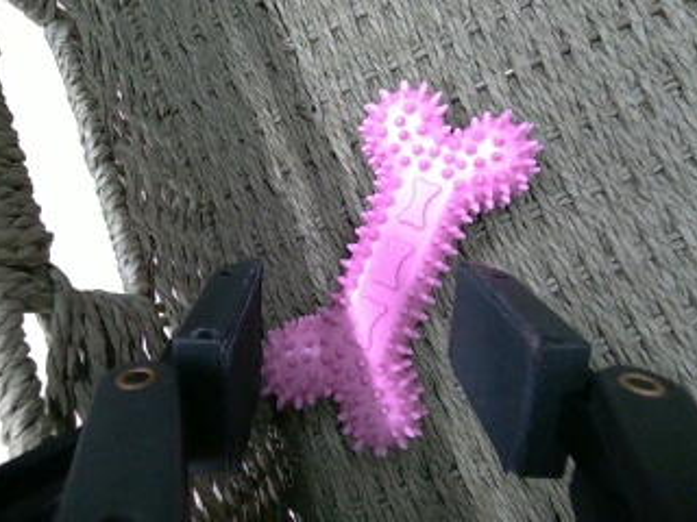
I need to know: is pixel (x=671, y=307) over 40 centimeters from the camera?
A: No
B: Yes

A

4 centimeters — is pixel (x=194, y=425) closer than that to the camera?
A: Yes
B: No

B

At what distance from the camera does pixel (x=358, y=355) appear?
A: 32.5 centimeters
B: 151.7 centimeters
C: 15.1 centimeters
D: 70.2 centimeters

C

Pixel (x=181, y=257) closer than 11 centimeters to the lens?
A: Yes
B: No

B

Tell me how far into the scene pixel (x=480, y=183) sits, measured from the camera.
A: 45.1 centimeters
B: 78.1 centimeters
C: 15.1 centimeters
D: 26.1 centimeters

C

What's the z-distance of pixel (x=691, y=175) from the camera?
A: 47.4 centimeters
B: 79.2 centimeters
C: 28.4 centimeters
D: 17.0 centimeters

D

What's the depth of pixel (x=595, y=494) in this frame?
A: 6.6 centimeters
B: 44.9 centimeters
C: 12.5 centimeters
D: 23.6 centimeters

A

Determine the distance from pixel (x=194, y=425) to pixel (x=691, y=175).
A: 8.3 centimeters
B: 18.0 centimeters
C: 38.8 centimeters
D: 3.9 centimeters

B

